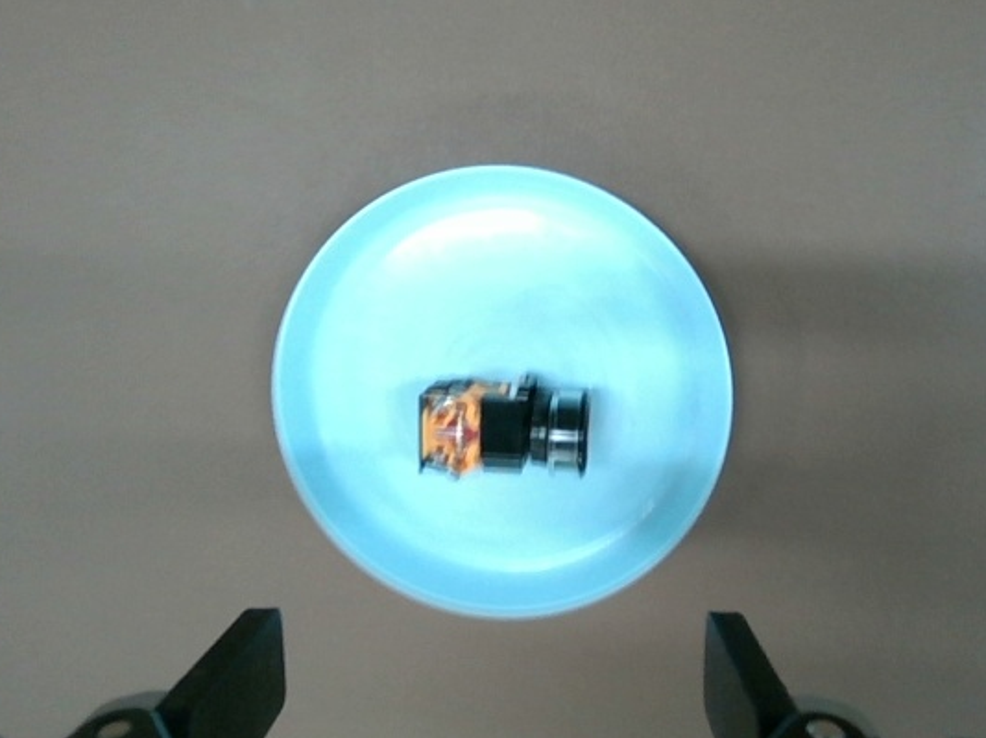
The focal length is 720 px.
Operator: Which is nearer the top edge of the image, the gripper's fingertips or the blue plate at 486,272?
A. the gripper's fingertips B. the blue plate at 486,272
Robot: B
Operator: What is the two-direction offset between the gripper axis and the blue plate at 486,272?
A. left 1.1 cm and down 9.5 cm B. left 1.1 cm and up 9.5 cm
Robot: B
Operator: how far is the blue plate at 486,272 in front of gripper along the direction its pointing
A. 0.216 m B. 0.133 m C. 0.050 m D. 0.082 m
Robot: B
